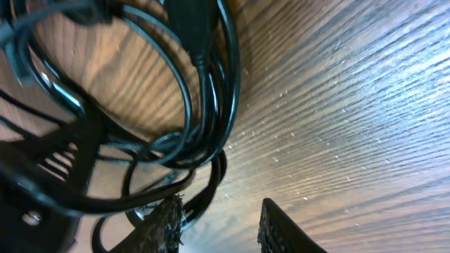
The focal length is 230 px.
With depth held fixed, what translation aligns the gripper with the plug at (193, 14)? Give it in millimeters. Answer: 10 to the left, then 73 up
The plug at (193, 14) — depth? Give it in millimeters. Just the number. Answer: 77
